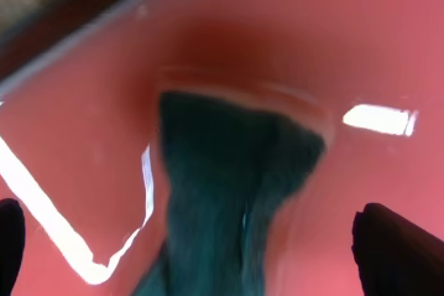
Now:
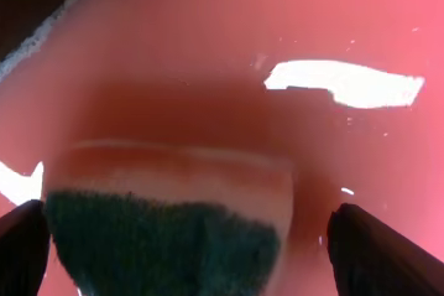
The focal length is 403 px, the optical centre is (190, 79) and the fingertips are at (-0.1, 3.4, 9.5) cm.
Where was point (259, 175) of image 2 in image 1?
[310, 106]
